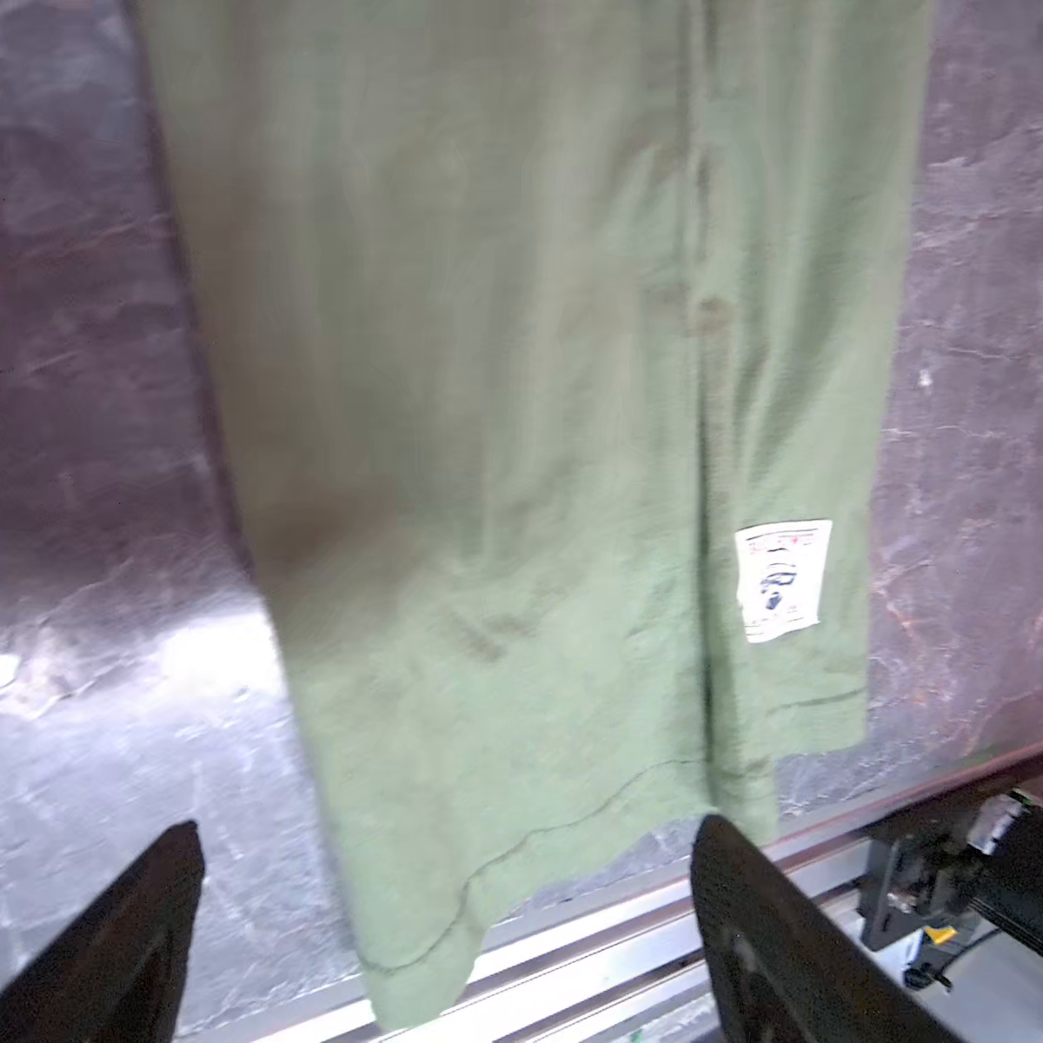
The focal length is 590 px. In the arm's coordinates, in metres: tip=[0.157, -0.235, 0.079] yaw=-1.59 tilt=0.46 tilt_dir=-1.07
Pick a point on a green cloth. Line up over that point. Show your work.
Green cloth: pixel (542, 229)
Spot straight below the gripper: (334, 656)
Offset right in the picture ~ 0.059 m
Offset up in the picture ~ 0.104 m
Picture right, in the arm's axes = (cos(yaw), sin(yaw)) = (cos(-1.59), sin(-1.59)) = (-0.019, -1.000)
Picture up, in the arm's axes = (-sin(yaw), cos(yaw)) = (1.000, -0.019)
Move = offset right * picture right + offset up * picture up = 0.059 * (-0.019, -1.000) + 0.104 * (1.000, -0.019) = (0.103, -0.061) m
New position = tip + move = (0.157, -0.235) + (0.103, -0.061) = (0.260, -0.296) m
Length of the move = sqrt(0.103**2 + (-0.061)**2) = 0.120 m
Already lined up (within 0.02 m)? 0.120 >= 0.02, so no
